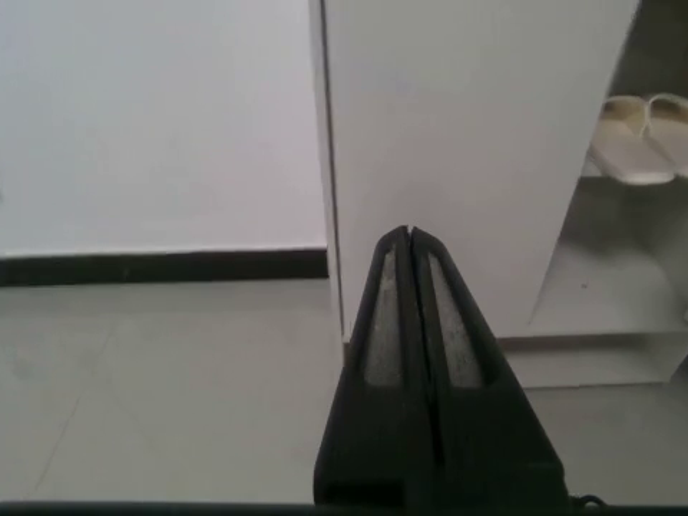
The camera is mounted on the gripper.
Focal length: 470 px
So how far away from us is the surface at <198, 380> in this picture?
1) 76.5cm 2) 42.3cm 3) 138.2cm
1
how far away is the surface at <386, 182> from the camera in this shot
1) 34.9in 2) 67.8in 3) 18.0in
3
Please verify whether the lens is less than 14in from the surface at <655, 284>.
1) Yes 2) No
2
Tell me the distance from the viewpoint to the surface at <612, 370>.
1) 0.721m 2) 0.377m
1
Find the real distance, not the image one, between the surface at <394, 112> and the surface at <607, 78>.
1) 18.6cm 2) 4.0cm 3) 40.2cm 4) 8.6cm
1
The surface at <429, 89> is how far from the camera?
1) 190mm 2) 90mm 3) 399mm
3
